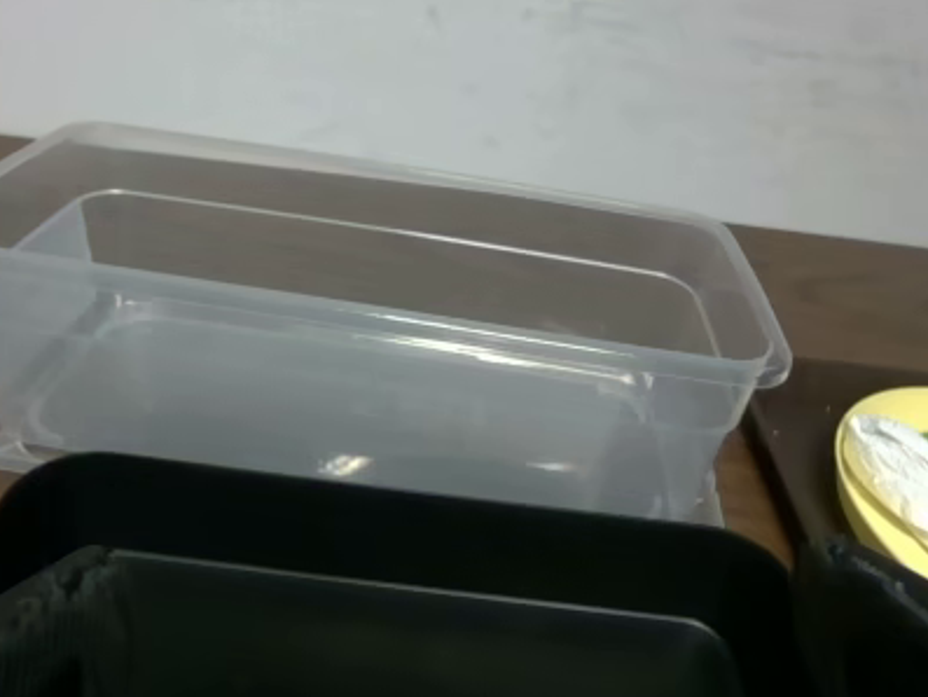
The TCP must translate sideways to align with the tub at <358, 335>, by 3.3 centimeters to the left.
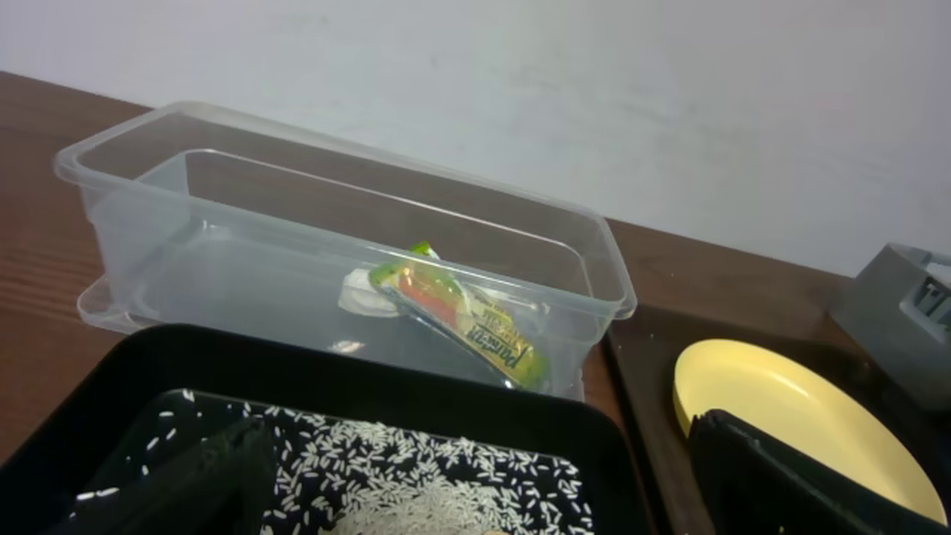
The TCP must translate sideways to align with the rice at <446, 461>, by 1.8 centimeters to the left.
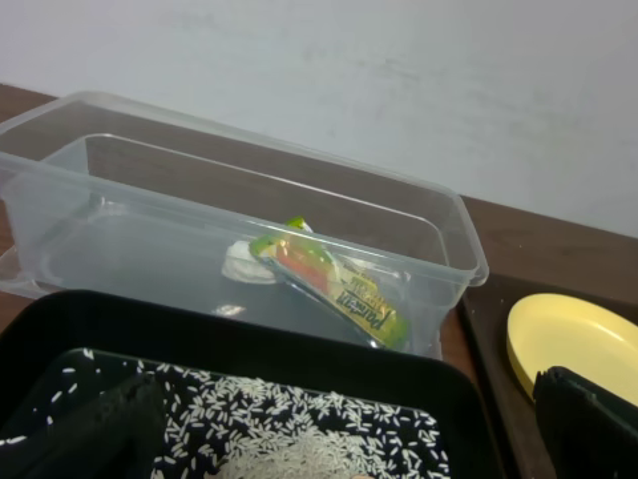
The TCP must translate sideways to align with the rice at <303, 413>, by 2.6 centimeters to the left.
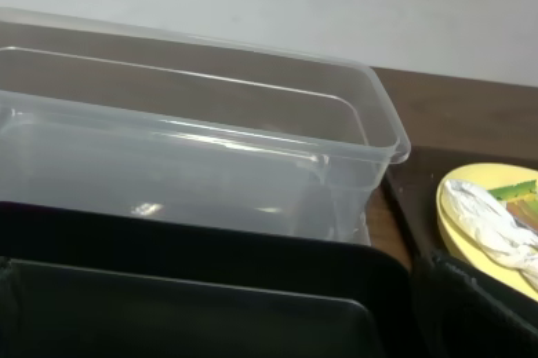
The TCP must translate sideways to align with the tub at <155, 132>, by 3.3 centimeters to the left.
